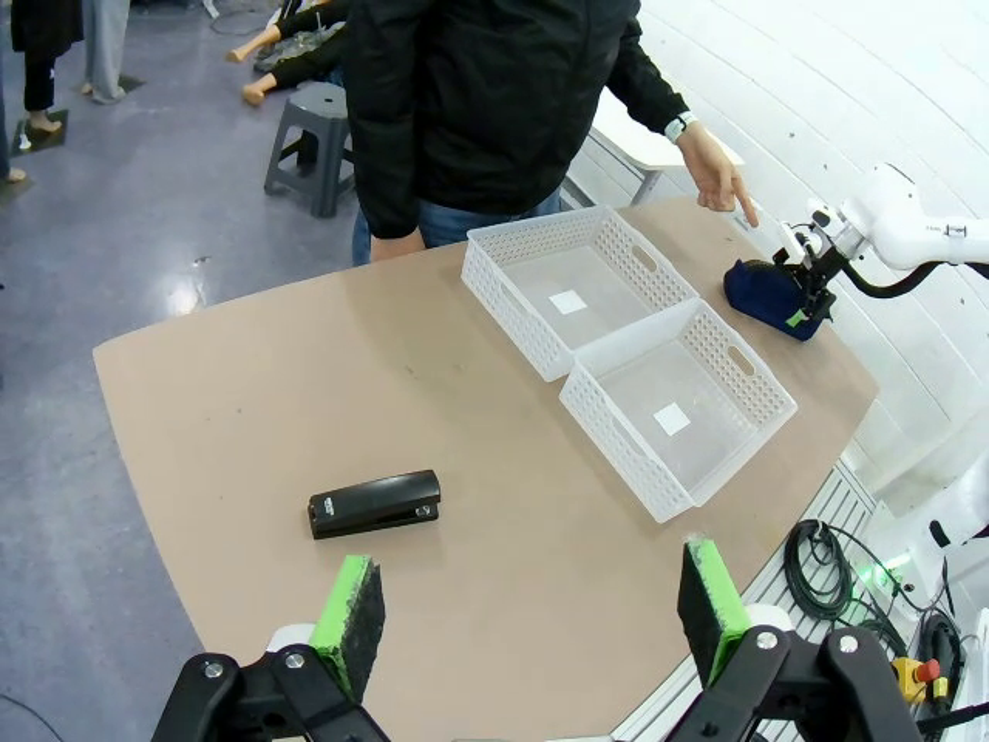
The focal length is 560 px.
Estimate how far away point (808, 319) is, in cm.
90.5
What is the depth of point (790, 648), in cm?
9.7
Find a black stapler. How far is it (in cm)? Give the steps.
Location: (376, 503)
Opposite edges: (308, 517), (440, 493)
Size in the image = √((440 − 308)² + (517 − 493)²) = 134 px
True size ≈ 11.7 cm
Depth = focal length × true size / size in the image = 560 × 11.7 / 134 = 48.9 cm
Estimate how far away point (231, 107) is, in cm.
226.4
